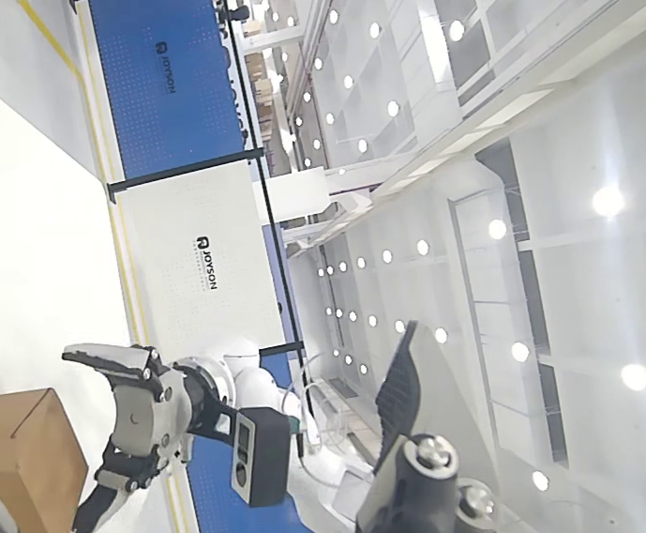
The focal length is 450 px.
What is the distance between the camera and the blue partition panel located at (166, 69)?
around 3.09m
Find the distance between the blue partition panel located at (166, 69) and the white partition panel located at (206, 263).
around 1.39m
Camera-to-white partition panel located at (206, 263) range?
around 3.08m
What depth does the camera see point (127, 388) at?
around 0.32m
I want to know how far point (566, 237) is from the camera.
around 4.98m
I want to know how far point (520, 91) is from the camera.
around 4.60m
